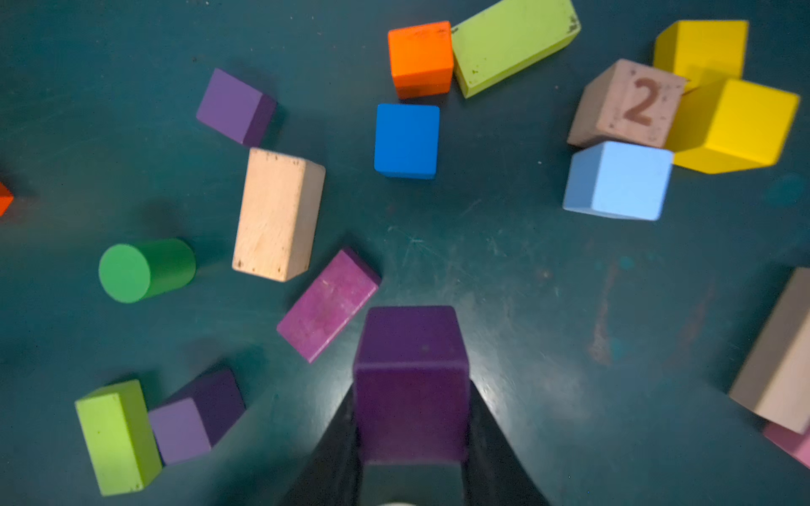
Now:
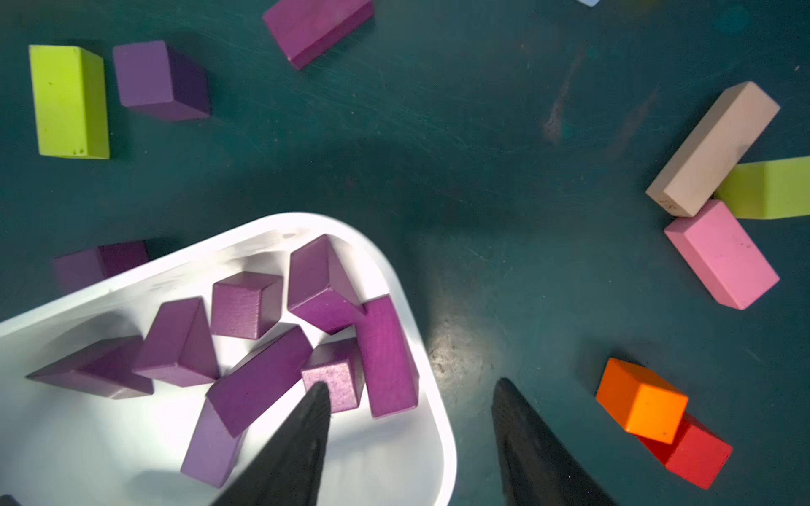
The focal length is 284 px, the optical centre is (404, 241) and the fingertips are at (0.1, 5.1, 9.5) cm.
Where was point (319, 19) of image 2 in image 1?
[330, 319]
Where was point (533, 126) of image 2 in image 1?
[578, 352]
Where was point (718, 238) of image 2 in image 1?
out of view
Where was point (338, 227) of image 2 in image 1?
out of view
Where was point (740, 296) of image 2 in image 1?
out of view
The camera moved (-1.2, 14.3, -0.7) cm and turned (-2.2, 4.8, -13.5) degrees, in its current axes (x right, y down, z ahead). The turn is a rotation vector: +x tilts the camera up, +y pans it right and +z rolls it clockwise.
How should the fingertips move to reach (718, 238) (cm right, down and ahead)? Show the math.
In image 1: out of view, so can't triangulate
Depth: about 17.2 cm
Right of the camera = (x - centre x) * depth / focal length = (718 - 404) * 17.2 / 284 = 19.0 cm
Down from the camera = (y - centre y) * depth / focal length = (238 - 241) * 17.2 / 284 = -0.2 cm
Offset = (right, down, depth) - fingertips = (19.0, -0.2, 17.2) - (0.1, 5.1, 9.5) = (18.9, -5.3, 7.7) cm
Between the fingers? no
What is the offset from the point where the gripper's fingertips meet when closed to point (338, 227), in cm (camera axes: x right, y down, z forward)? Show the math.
In image 1: out of view, so can't triangulate
Depth: about 12.3 cm
Right of the camera = (x - centre x) * depth / focal length = (338 - 404) * 12.3 / 284 = -2.9 cm
Down from the camera = (y - centre y) * depth / focal length = (227 - 241) * 12.3 / 284 = -0.6 cm
Offset = (right, down, depth) - fingertips = (-2.9, -0.6, 12.3) - (0.1, 5.1, 9.5) = (-3.0, -5.7, 2.8) cm
Between the fingers? no
